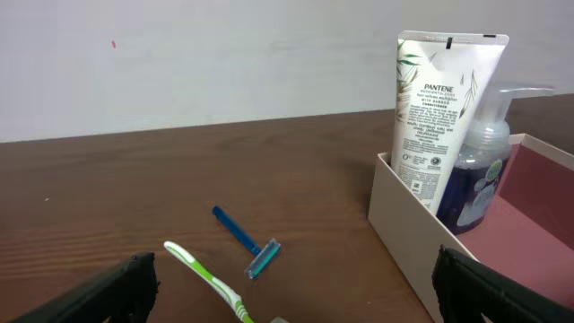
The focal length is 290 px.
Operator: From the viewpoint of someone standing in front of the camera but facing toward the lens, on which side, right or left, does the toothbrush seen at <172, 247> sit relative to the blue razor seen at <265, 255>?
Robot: right
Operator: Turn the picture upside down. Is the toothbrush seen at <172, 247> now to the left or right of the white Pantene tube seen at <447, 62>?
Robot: right
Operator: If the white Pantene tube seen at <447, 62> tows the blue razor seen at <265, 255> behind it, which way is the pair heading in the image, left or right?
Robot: right
